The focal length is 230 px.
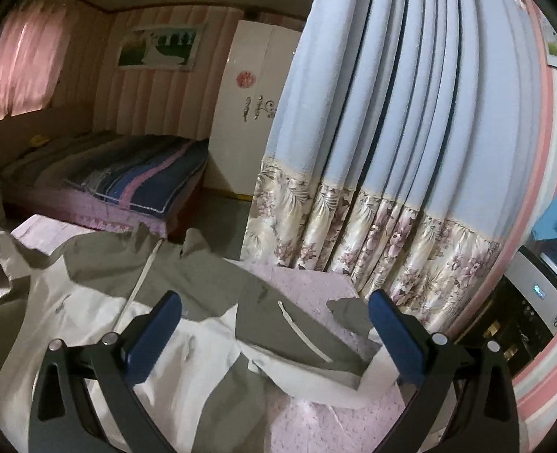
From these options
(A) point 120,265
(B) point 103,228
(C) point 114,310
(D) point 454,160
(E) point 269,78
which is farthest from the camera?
(E) point 269,78

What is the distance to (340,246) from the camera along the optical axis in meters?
0.595

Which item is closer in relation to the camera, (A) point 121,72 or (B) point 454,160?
(B) point 454,160

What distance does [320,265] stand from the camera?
23.91 inches

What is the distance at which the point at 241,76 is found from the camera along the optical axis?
2.056 meters

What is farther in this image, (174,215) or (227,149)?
(227,149)

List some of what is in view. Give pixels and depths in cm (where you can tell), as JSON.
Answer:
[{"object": "striped blanket", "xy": [133, 177], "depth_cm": 127.9}, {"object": "blue-and-floral curtain", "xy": [395, 148], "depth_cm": 44.9}, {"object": "cream drawstring", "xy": [303, 336], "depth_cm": 37.2}, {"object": "dark appliance", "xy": [524, 321]}, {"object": "cream sleeve", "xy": [329, 380], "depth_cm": 23.2}]

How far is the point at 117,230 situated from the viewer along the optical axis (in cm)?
121.6

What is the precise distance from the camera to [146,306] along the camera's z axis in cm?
33.5

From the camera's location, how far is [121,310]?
30.7 centimetres

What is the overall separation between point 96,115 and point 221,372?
3.971m

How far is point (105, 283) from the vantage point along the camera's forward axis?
13.25 inches

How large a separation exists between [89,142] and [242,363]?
2.910m

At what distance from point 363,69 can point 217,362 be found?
59.4 cm

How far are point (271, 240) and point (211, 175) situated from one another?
222.4 cm

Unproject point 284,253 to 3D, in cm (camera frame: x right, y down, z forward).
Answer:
(1.5, 6.6, 55.4)

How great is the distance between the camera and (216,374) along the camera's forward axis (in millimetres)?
267

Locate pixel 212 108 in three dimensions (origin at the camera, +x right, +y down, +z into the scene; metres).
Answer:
(-0.879, -1.587, 2.678)
